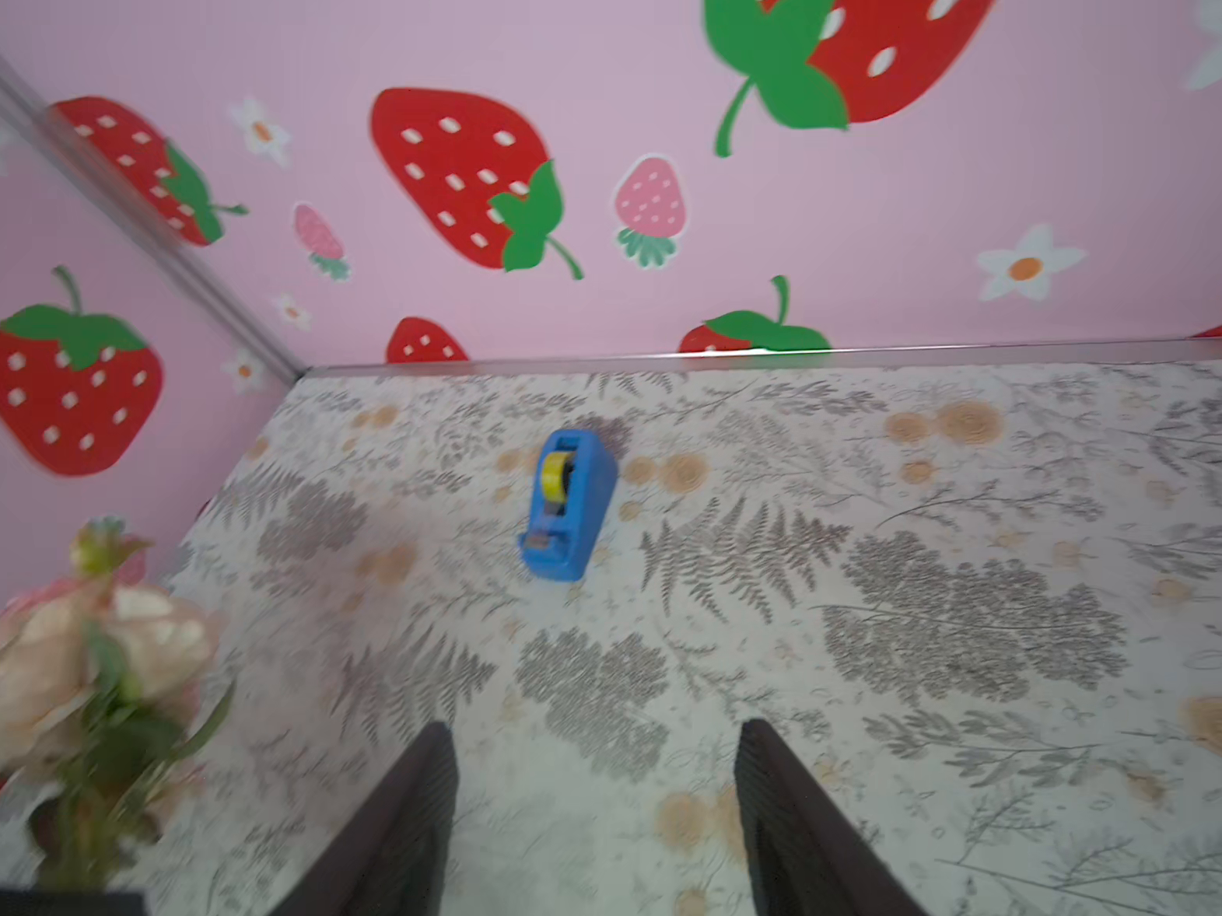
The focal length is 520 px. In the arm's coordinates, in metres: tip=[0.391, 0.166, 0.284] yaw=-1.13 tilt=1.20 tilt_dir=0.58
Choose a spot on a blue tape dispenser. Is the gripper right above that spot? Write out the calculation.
Blue tape dispenser: at (575, 464)
Going straight down, the gripper lands at: (761, 886)
Gap right in the picture ~ -0.097 m
Gap up in the picture ~ 0.263 m
Picture right, in the arm's axes = (cos(yaw), sin(yaw)) = (cos(-1.13), sin(-1.13)) = (0.427, -0.904)
Picture up, in the arm's axes = (-sin(yaw), cos(yaw)) = (0.904, 0.427)
Move = gap right * picture right + gap up * picture up = -0.097 * (0.427, -0.904) + 0.263 * (0.904, 0.427) = (0.196, 0.200) m
New position = tip + move = (0.391, 0.166) + (0.196, 0.200) = (0.587, 0.366) m
Length of the move = sqrt(0.196**2 + 0.200**2) = 0.280 m
Lined up (within 0.02 m)? 0.280 >= 0.02, so no
